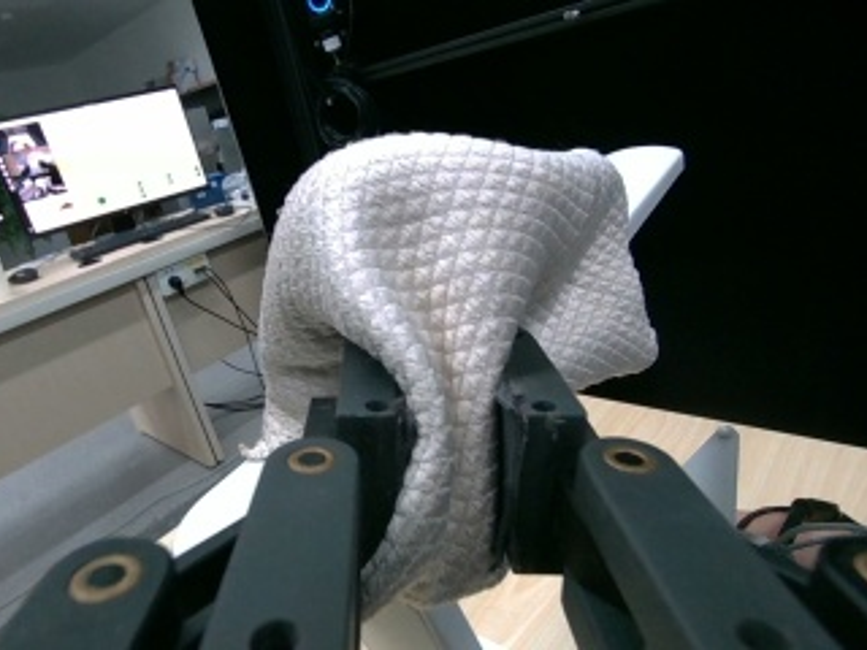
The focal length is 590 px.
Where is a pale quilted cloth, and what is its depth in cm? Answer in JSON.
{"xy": [451, 272], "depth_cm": 9.2}
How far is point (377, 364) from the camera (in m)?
0.092
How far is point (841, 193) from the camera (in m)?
0.977
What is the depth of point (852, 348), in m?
1.071
